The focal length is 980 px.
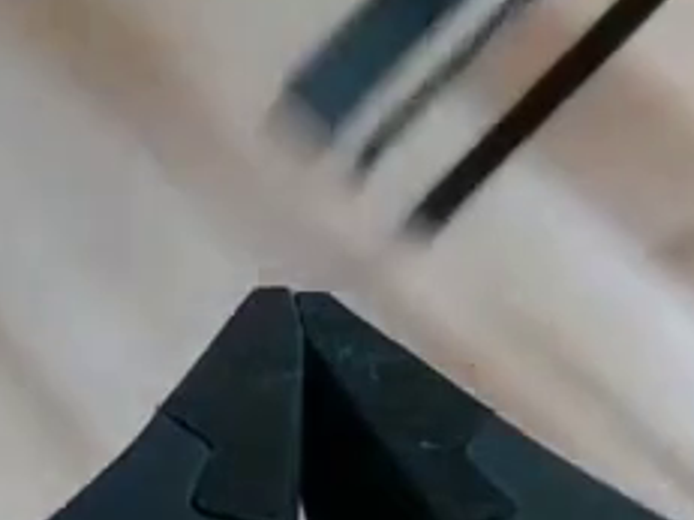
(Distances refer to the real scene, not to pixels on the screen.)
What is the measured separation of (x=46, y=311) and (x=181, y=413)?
277 mm

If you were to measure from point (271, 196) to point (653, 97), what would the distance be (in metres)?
0.12

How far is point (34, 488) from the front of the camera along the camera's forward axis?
13.10 inches

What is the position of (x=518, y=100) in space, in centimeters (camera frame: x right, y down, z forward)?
(5.3, -5.1, 31.4)

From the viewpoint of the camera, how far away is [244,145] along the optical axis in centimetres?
32.7

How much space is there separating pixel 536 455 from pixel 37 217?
0.29 meters

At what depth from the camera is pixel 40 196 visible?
13.26 inches

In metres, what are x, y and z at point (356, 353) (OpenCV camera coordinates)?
(0.000, 0.008, 0.089)

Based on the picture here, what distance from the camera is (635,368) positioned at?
0.31m

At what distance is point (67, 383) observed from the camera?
333mm

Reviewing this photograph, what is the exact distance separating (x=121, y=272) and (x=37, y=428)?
0.06m

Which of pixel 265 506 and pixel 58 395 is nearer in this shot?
pixel 265 506

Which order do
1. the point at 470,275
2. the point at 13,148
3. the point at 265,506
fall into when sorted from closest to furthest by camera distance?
the point at 265,506
the point at 470,275
the point at 13,148

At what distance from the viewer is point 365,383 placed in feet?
0.27

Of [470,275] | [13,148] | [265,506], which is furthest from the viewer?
[13,148]

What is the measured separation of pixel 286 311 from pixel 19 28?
28.2cm

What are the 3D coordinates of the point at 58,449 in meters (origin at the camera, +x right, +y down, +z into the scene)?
(-0.100, 0.065, 0.332)

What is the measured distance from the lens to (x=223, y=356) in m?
0.09

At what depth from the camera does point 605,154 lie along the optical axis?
0.31m

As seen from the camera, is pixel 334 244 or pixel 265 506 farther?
pixel 334 244

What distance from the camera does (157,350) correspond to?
32.9cm

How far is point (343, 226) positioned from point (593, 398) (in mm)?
91
